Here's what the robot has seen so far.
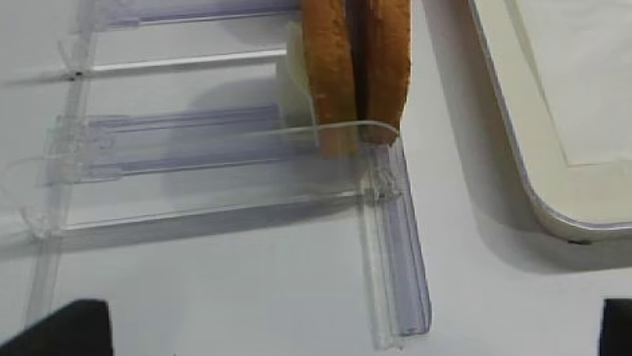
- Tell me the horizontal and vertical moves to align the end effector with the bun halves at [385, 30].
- right: 14 mm, up: 34 mm
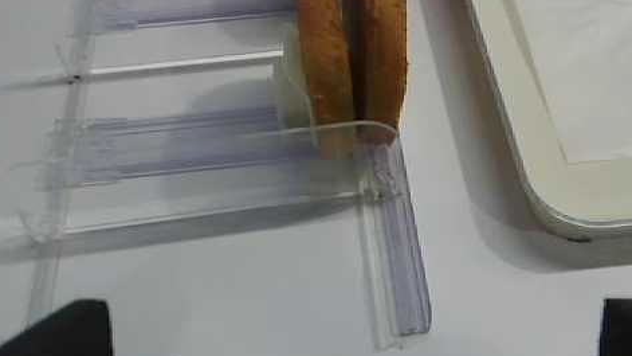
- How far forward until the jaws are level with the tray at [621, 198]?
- 200 mm
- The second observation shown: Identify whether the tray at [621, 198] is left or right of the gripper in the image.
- right
